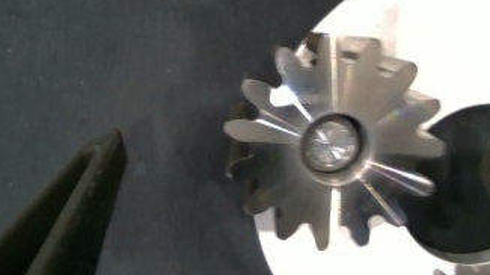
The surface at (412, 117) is four centimetres above the tabletop.
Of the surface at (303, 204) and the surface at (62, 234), the surface at (62, 234) is higher.
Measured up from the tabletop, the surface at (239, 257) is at zero centimetres.
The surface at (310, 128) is four centimetres above the tabletop.
